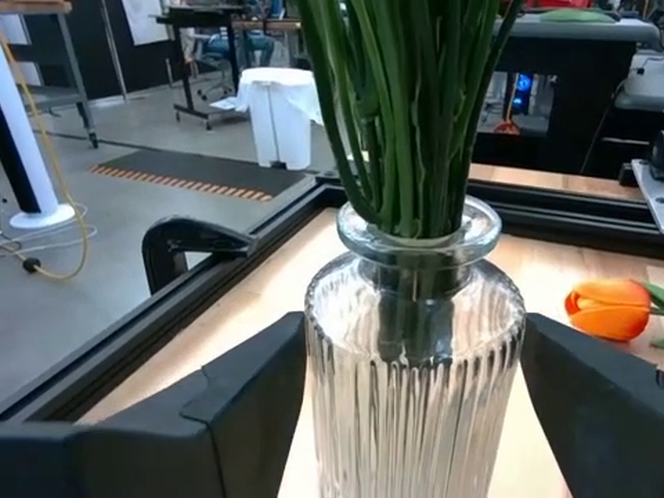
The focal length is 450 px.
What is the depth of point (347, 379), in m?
0.096
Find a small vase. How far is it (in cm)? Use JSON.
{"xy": [415, 309], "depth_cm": 9.4}
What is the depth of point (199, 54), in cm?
449.9
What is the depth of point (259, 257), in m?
0.331
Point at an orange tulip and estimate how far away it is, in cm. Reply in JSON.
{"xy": [606, 303], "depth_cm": 24.9}
